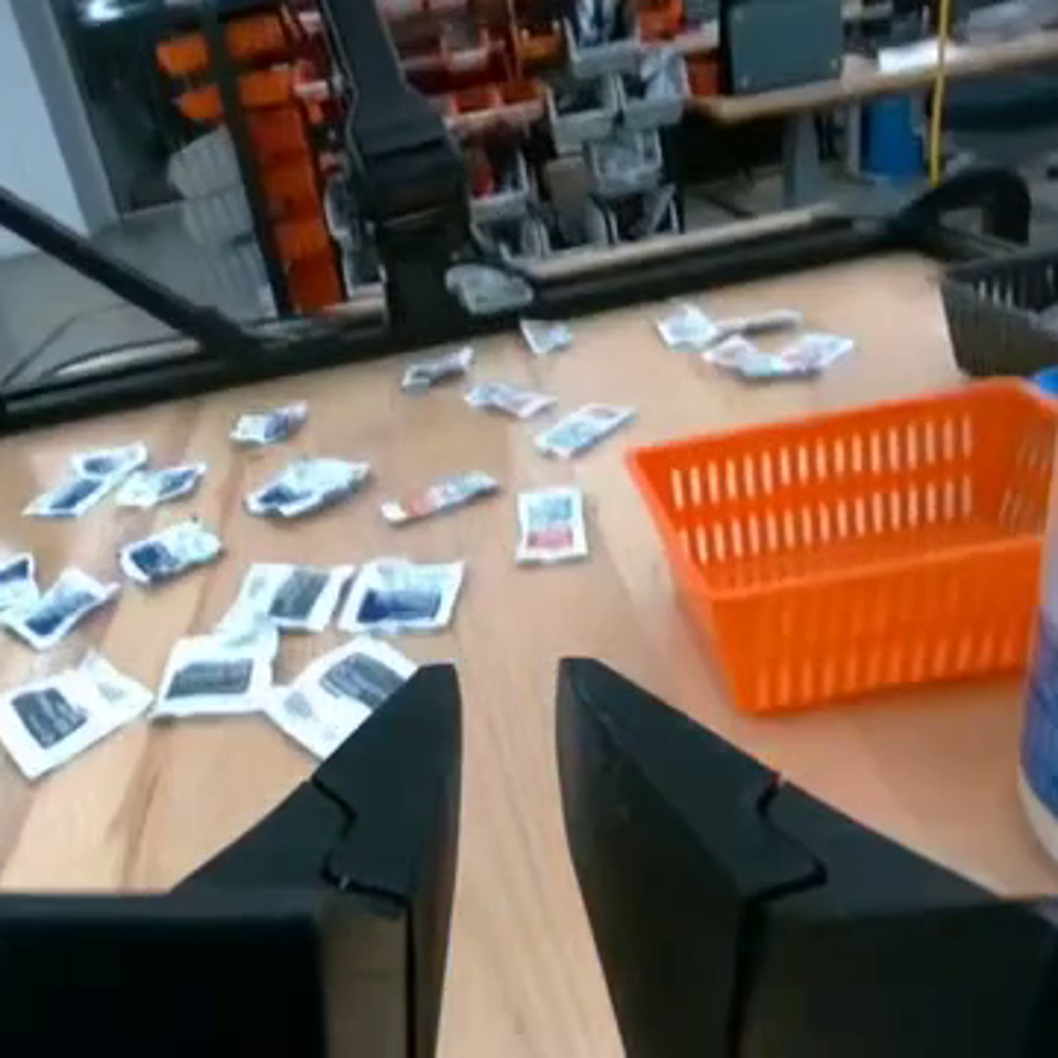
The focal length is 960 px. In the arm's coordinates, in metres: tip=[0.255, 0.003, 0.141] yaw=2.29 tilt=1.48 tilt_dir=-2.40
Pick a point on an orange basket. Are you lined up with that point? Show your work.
Orange basket: pixel (871, 536)
Spot straight below the gripper: below the image
Gap right in the image ≈ 0.150 m
Gap up in the image ≈ 0.249 m
Image right, in the arm's axes = (cos(yaw), sin(yaw)) = (cos(2.29), sin(2.29)) = (-0.659, 0.752)
Image up, in the arm's axes = (-sin(yaw), cos(yaw)) = (-0.752, -0.659)
Move = gap right × image right + gap up × image up = 0.150 × (-0.659, 0.752) + 0.249 × (-0.752, -0.659) = (-0.286, -0.051) m
New position = tip + move = (0.255, 0.003) + (-0.286, -0.051) = (-0.031, -0.048) m
Distance to move = √((-0.286)² + (-0.051)²) = 0.291 m
Lined up (within 0.02 m)? 0.291 ≥ 0.02, so no
